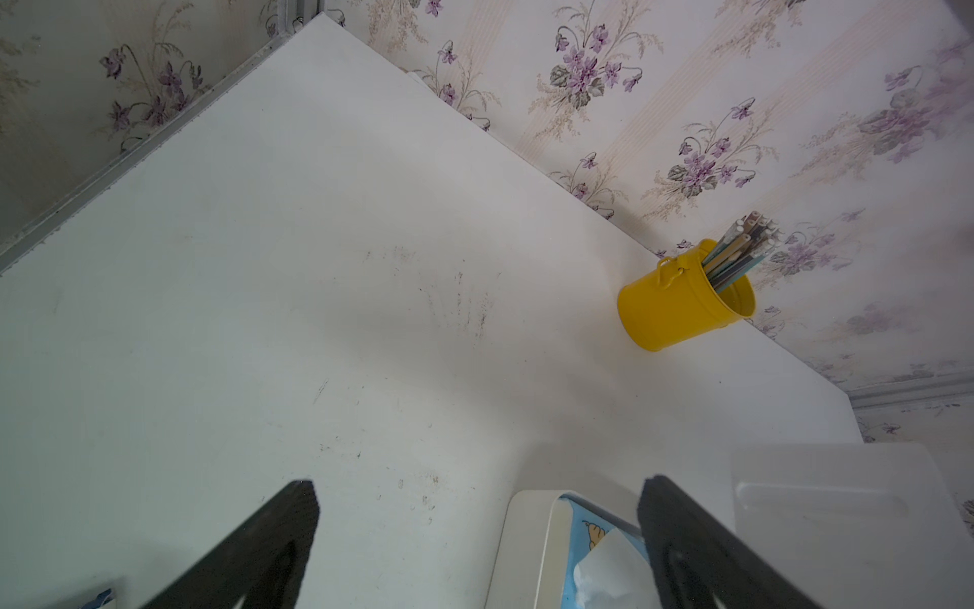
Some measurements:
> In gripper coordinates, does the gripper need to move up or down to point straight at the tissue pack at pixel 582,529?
down
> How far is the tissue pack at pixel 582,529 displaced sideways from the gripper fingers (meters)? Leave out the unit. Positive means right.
+0.070
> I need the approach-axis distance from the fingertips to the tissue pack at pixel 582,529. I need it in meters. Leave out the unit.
0.082
